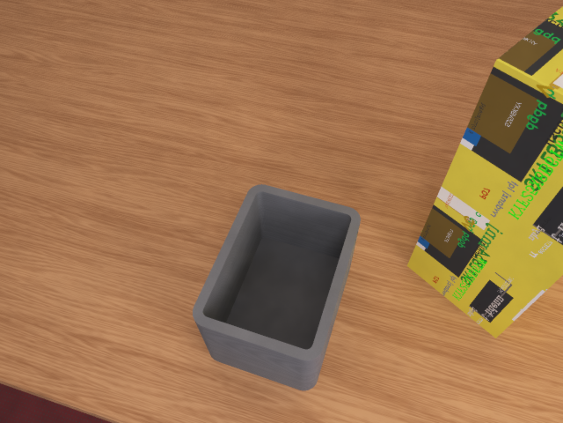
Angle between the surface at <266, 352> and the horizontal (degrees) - 89°
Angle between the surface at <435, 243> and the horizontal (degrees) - 90°
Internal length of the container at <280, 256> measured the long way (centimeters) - 12.0 cm
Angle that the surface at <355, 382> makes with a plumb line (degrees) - 90°
